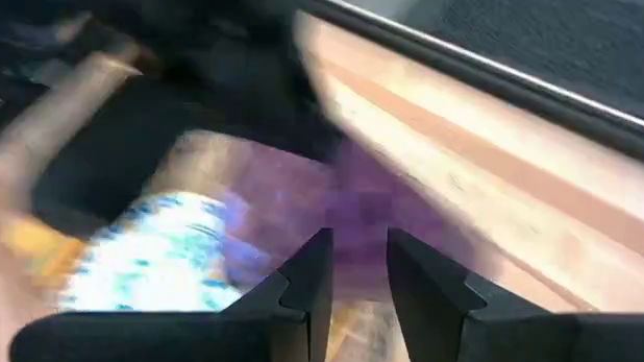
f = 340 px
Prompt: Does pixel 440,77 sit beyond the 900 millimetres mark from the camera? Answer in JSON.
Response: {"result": false}

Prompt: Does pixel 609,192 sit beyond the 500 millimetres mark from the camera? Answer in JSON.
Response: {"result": false}

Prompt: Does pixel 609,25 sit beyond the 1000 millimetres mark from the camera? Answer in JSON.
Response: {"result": false}

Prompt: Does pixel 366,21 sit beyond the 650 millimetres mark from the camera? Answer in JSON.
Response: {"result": false}

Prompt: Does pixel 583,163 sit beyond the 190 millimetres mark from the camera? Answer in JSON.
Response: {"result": true}

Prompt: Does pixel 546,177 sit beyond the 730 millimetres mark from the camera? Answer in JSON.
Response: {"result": false}

